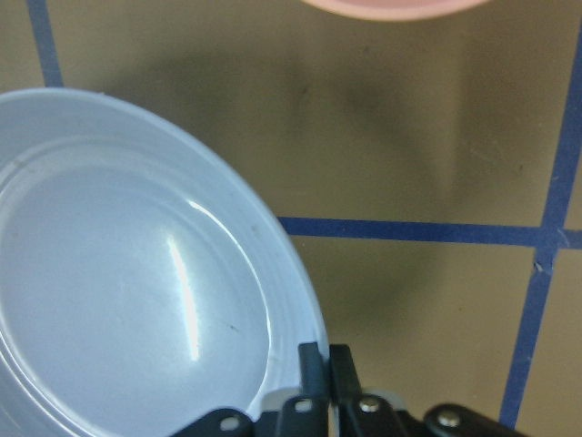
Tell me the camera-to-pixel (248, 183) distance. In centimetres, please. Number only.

20.8

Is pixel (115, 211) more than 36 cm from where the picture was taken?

No.

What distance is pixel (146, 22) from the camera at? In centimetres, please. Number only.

18.9

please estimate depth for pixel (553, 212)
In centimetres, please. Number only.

19.1

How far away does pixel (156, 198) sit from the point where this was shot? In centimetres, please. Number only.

17.5

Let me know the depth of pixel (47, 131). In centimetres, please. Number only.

16.9

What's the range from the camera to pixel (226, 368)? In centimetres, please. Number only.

18.1

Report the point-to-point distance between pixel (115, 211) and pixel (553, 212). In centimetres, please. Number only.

19.4

